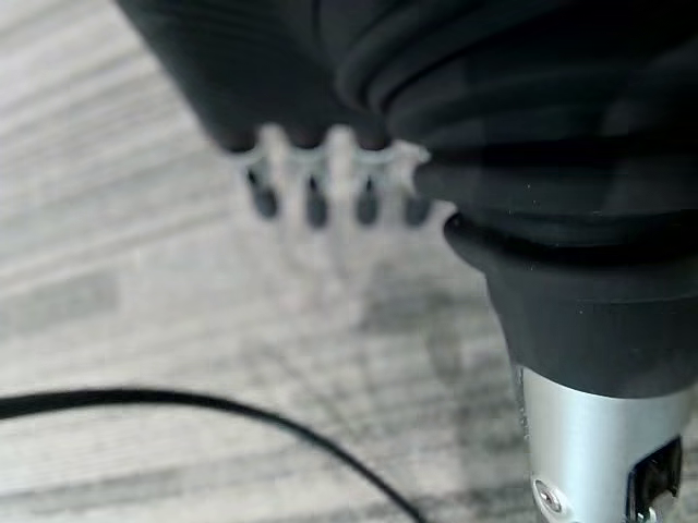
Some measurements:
camera range to the spot at pixel (x=350, y=100) (m): 0.08
camera range to the spot at pixel (x=172, y=57) (m): 0.08
camera range to the spot at pixel (x=615, y=397) (m): 0.08
spatial distance the spot at pixel (x=172, y=57) to the spot at pixel (x=632, y=236) (m): 0.10
the spot at pixel (x=184, y=148) depth from viewpoint (m): 0.30
deeper of the spot at pixel (x=632, y=236) and the spot at pixel (x=611, y=478): spot at pixel (x=611, y=478)
